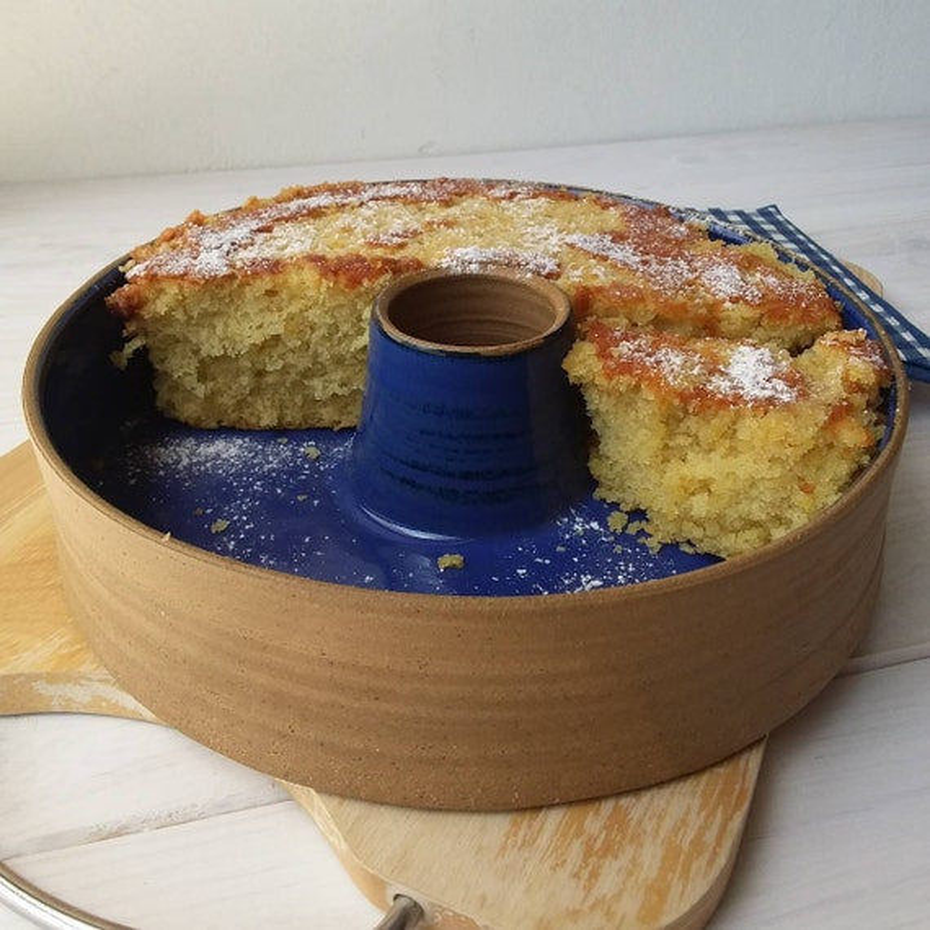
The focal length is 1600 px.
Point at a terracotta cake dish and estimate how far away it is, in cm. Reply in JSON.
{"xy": [501, 521], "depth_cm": 49.8}
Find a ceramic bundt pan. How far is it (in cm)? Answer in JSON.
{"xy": [449, 650], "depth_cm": 39.5}
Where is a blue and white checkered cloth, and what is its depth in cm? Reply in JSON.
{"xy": [842, 273], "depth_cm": 66.0}
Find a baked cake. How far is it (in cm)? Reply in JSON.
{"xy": [624, 284], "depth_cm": 51.9}
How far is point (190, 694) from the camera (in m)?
0.424
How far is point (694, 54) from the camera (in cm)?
84.9
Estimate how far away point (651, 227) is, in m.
0.564
